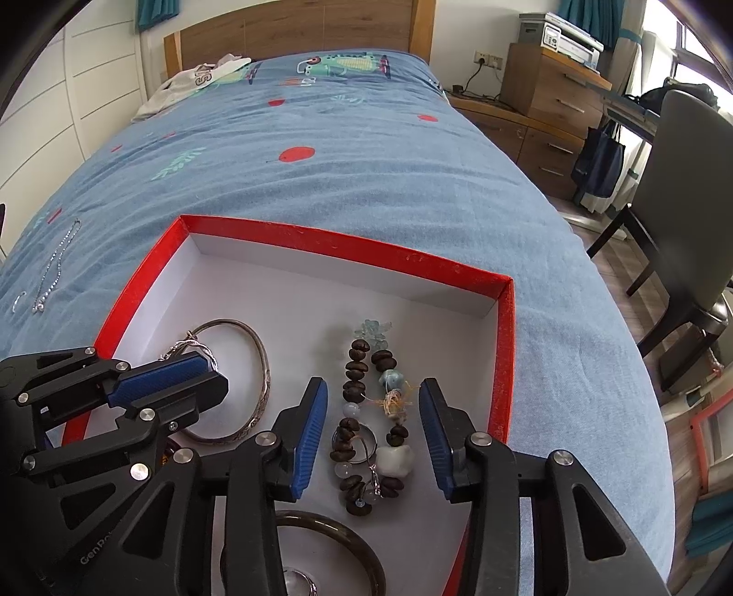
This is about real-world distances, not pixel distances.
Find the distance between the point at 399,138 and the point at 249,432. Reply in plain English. Going straight from the point at 399,138 to the point at 249,432 covers 39 centimeters.
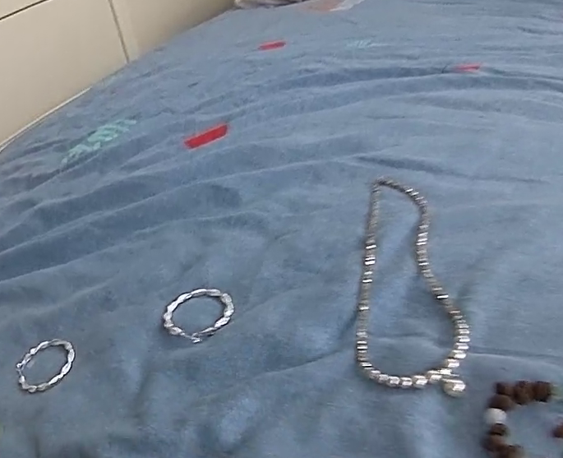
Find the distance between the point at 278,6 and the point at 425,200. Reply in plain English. Going straight from the point at 278,6 to the point at 425,200 covers 106 centimeters.
